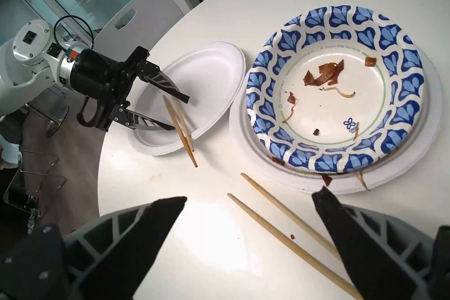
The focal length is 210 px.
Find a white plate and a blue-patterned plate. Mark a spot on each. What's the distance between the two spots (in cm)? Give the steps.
White plate: pixel (208, 74), depth: about 40.5 cm
Blue-patterned plate: pixel (328, 34), depth: about 23.9 cm
Offset across the image: about 16.9 cm
Depth offset = 40.5 - 23.9 = 16.6 cm
Total distance = sqrt(offset across the image^2 + depth offset^2) = sqrt(16.9^2 + 16.6^2) = 23.7 cm
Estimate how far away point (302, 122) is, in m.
0.26
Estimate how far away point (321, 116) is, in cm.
24.8
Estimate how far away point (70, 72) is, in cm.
27.8
